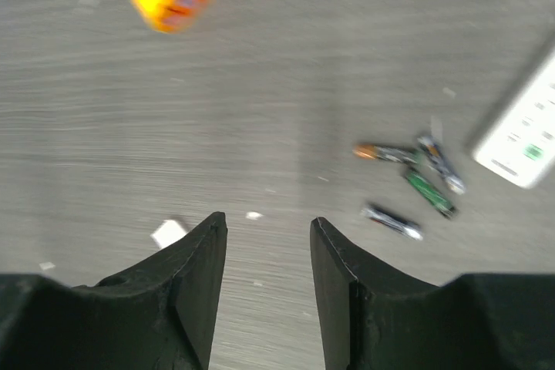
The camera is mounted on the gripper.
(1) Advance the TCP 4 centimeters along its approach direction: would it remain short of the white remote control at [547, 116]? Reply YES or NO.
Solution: YES
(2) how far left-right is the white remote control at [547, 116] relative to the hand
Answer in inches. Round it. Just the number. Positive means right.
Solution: 6
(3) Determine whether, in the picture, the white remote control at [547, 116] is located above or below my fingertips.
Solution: above
